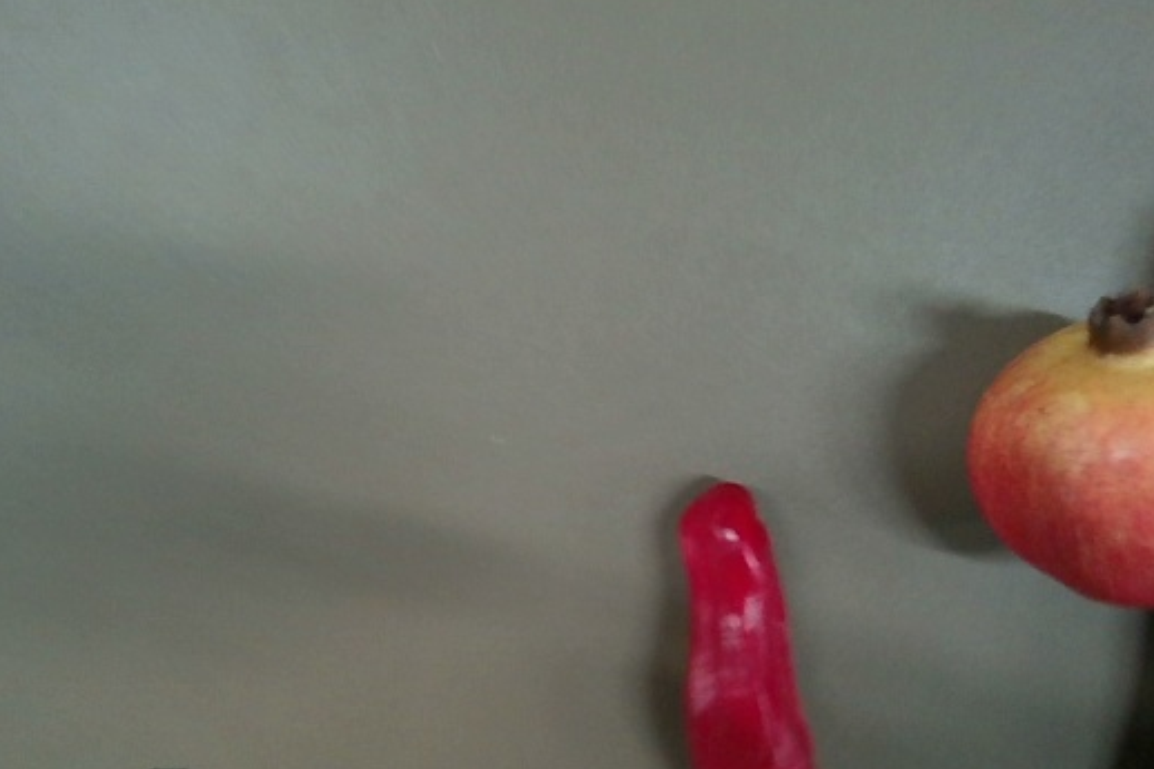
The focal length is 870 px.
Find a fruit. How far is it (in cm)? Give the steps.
Location: (1099, 462)
Opposite edges: (1087, 322), (1087, 596)
Size in pixels = 596 - 322 = 274 px
Physical size: about 7.2 cm
Depth = focal length * physical size / size in pixels = 870 * 7.2 / 274 = 22.9 cm
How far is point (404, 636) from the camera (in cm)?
31.0
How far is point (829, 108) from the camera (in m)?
0.26
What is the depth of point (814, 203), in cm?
26.3
